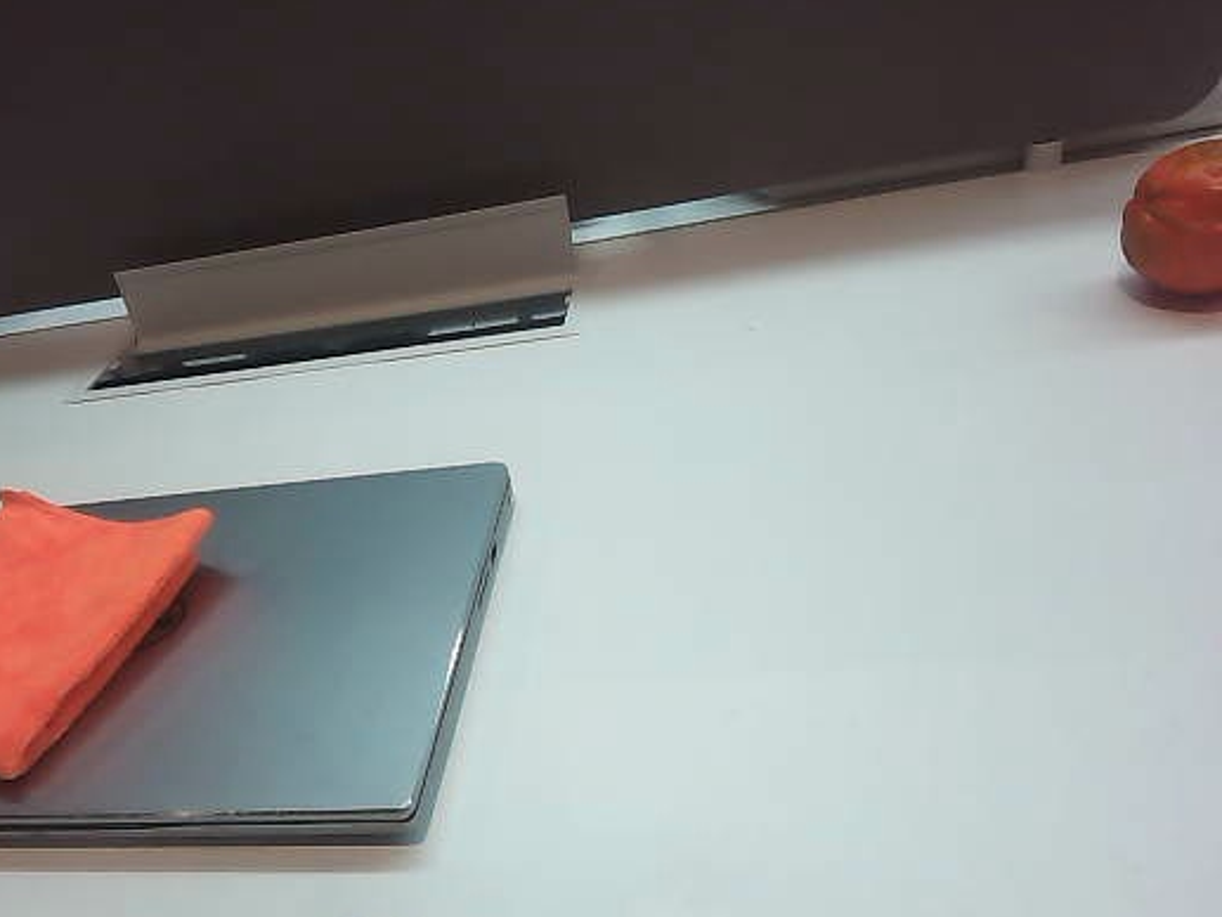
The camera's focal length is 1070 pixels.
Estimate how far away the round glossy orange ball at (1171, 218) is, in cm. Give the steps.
True size ≈ 6.7 cm
Edge pixels: (1171, 154), (1171, 289)
Size in the image = 289 − 154 = 135 px
Depth = focal length × true size / size in the image = 1070 × 6.7 / 135 = 53.1 cm
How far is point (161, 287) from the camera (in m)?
0.862
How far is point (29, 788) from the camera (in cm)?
44.1
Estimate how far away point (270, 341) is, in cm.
82.6
